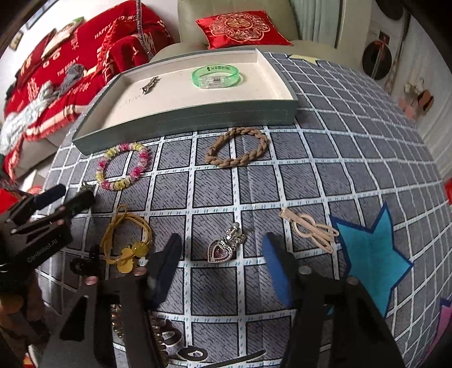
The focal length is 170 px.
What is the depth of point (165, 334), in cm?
9.6
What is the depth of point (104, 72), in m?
0.561
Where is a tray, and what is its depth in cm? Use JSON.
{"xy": [121, 114], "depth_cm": 22.5}
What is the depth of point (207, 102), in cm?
20.8
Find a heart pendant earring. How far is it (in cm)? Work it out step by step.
Location: (220, 250)
Edge pixels: (208, 262), (242, 231)
Span in the image = sqrt((242 - 208)**2 + (262 - 231)**2) = 46 px
Physical span ~ 3.4 cm
Distance = focal length * physical span / span in the image = 170 * 3.4 / 46 = 12.6 cm
